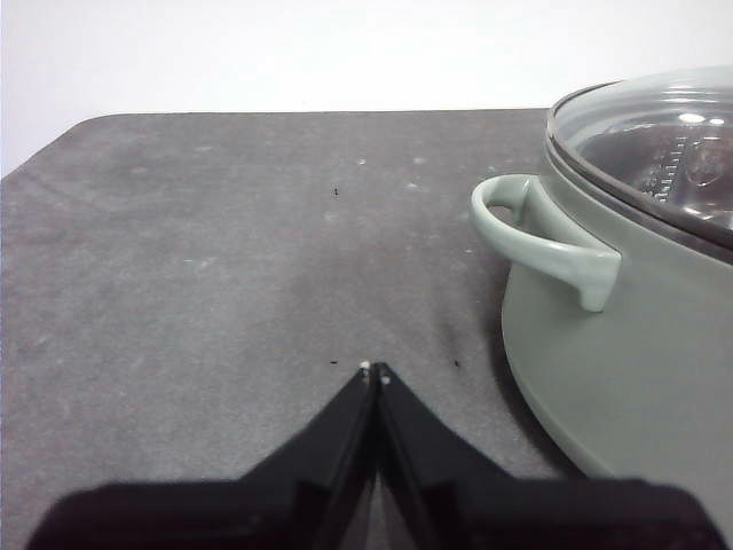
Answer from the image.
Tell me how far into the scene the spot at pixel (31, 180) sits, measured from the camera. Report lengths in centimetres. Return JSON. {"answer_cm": 53.5}
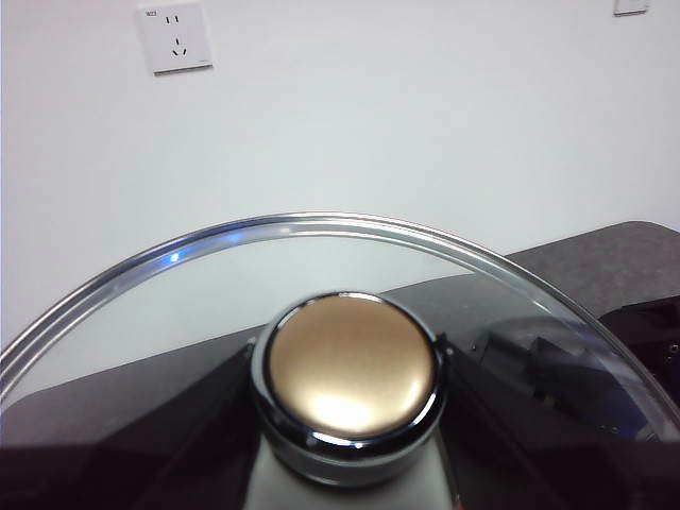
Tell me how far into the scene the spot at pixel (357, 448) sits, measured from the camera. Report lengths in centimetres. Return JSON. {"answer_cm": 8.7}
